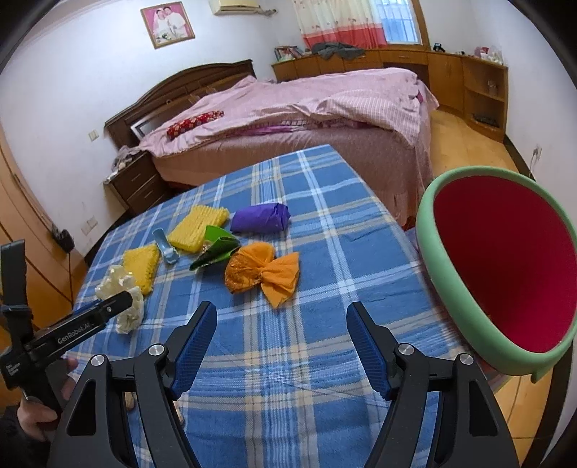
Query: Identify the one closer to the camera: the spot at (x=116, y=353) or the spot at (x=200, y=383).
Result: the spot at (x=200, y=383)
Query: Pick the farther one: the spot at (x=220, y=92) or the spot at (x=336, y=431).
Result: the spot at (x=220, y=92)
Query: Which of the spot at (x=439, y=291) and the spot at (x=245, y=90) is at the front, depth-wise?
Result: the spot at (x=439, y=291)
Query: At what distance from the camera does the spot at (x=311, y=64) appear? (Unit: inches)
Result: 92.6 inches
